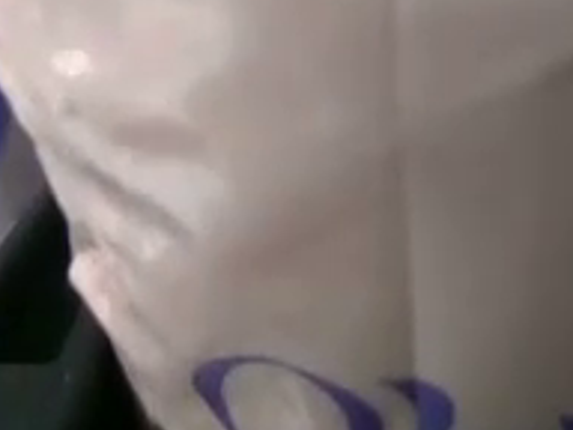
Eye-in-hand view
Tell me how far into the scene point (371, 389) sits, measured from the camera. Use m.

About 0.066 m.

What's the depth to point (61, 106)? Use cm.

Estimated at 5.9 cm.

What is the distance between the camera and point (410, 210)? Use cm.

The camera is 5.3 cm from point (410, 210).

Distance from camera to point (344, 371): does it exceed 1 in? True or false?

true

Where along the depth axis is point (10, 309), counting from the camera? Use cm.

Its depth is about 9.3 cm.

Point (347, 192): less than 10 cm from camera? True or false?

true

